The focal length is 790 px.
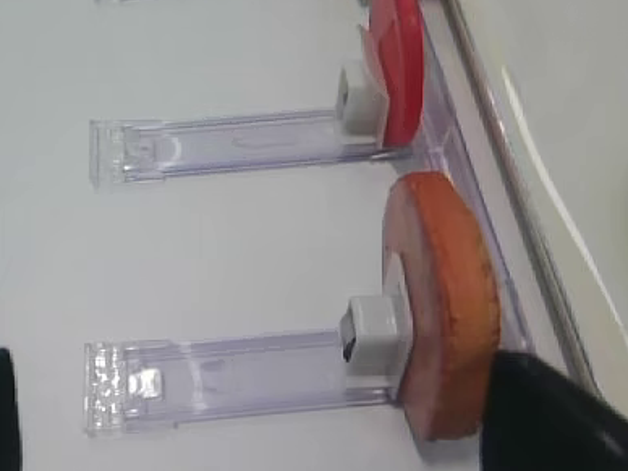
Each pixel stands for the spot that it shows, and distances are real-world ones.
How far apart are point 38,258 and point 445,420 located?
0.199 meters

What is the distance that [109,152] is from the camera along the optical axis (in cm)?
39.6

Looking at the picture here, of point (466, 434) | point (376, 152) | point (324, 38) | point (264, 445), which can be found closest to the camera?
point (466, 434)

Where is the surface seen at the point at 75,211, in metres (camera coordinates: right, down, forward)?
(-0.115, -0.012, 0.376)

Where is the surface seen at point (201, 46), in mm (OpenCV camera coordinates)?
(-64, -107, 442)

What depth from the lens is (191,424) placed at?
322 mm

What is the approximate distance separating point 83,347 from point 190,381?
49mm

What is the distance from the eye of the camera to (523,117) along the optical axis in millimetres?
423

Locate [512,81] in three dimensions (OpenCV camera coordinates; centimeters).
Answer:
(10.6, -8.3, 43.6)

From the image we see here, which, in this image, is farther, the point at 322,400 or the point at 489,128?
the point at 489,128

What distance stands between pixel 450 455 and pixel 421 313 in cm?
7.7

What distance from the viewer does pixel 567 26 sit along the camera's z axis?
462 millimetres

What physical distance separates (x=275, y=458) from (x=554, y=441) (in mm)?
228

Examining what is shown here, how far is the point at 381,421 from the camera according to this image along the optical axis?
12.91 inches

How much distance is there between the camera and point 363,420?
1.076 ft

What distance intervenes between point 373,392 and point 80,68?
0.239 m

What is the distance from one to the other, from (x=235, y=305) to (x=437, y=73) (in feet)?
0.572

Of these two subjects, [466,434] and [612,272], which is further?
[612,272]

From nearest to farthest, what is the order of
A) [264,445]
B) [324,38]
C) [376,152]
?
[264,445] < [376,152] < [324,38]

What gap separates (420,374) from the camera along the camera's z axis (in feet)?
0.934

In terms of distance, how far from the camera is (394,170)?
401 mm

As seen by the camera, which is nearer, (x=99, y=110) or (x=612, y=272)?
(x=612, y=272)

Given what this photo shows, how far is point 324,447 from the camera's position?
32.1cm
